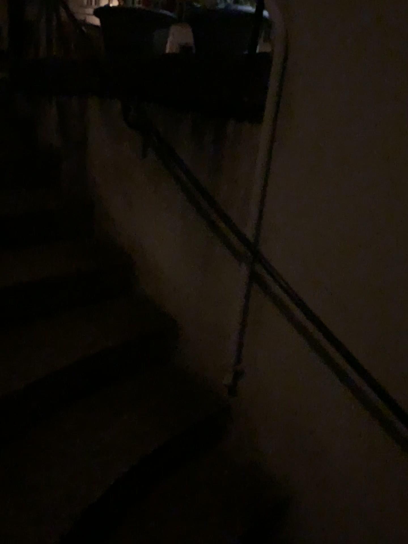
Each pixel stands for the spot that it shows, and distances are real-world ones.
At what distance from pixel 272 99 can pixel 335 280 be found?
21.9 inches

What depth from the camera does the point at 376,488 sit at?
130 cm

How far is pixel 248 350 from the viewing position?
1.59 m

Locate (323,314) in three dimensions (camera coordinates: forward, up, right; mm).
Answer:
(1347, -143, 353)

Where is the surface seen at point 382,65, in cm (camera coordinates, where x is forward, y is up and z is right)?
(110, 48, 43)

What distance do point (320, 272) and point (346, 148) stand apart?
35 centimetres

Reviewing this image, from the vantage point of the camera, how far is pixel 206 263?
5.53 ft

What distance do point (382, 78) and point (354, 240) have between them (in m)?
0.40

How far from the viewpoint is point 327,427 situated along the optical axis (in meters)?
1.39

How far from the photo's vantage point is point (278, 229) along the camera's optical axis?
141cm

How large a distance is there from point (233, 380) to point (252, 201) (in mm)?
660

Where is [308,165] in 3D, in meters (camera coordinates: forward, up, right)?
(1.30, 0.28, 0.30)

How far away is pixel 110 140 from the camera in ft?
6.57

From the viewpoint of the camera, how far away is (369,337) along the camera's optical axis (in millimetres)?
1246

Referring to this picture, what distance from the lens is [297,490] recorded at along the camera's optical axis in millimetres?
1522

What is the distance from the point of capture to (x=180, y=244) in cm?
177

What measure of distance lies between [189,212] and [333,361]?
74cm
